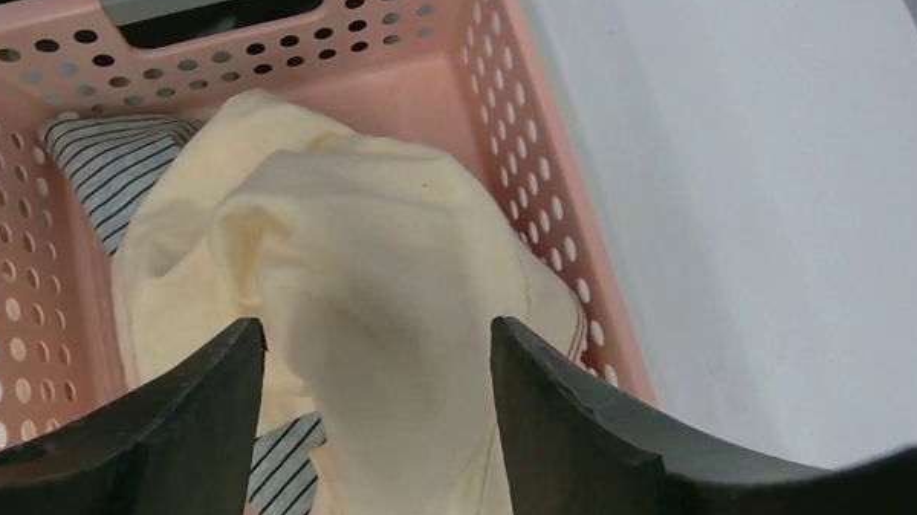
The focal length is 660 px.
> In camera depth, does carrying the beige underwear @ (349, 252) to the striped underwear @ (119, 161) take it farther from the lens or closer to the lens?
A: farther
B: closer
A: farther
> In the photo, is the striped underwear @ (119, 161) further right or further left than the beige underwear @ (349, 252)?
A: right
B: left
B: left
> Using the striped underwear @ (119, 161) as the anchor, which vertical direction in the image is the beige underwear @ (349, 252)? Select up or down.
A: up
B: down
B: down
